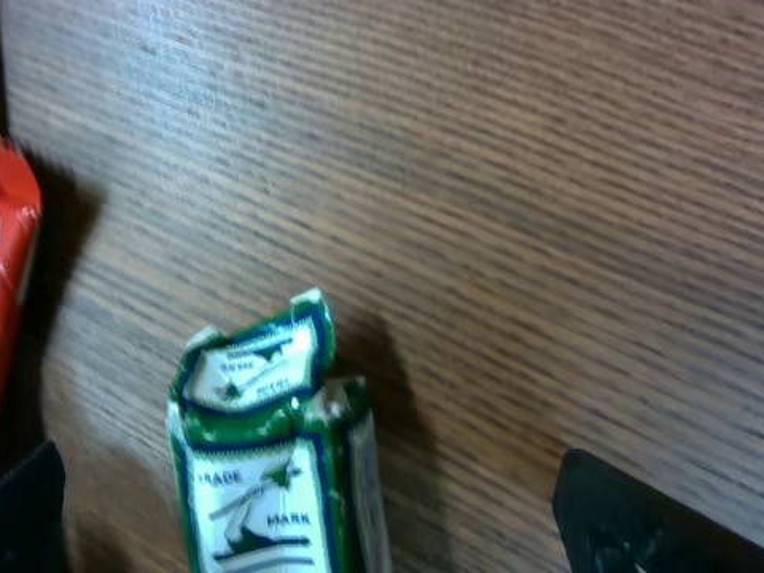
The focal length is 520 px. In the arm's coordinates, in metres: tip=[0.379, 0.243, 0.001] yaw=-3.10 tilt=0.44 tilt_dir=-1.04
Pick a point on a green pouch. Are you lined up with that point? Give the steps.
Green pouch: pixel (271, 427)
Going straight down, the gripper lands at: (309, 474)
Gap right in the picture ~ -0.002 m
Gap up in the picture ~ 0.013 m
Picture right, in the arm's axes = (cos(yaw), sin(yaw)) = (cos(-3.10), sin(-3.10)) = (-0.999, -0.042)
Picture up, in the arm's axes = (-sin(yaw), cos(yaw)) = (0.042, -0.999)
Move = gap right * picture right + gap up * picture up = -0.002 * (-0.999, -0.042) + 0.013 * (0.042, -0.999) = (0.003, -0.013) m
Target = tip + move = (0.379, 0.243) + (0.003, -0.013) = (0.382, 0.230) m
Distance to move = sqrt(0.003**2 + (-0.013)**2) = 0.013 m
Lined up (within 0.02 m)? 0.013 < 0.02, so yes
